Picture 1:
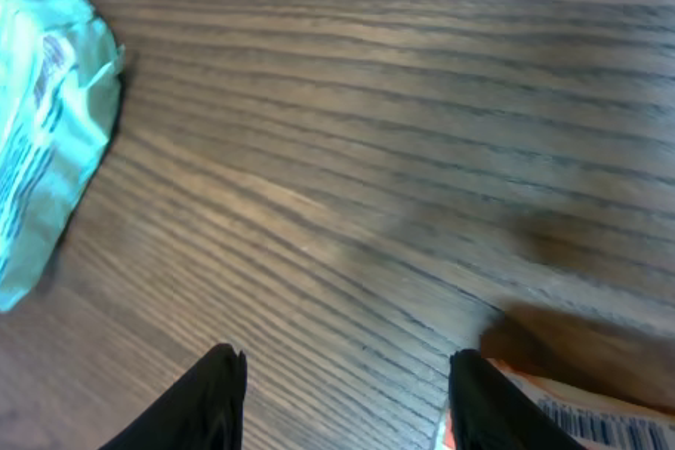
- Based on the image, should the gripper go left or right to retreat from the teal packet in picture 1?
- right
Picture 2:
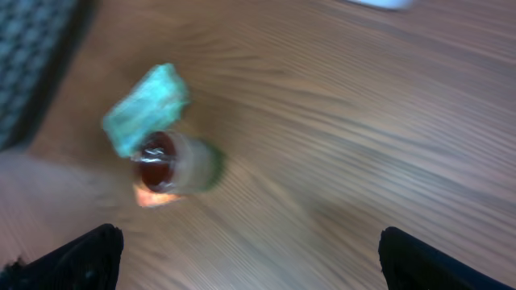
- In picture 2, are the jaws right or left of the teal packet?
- right
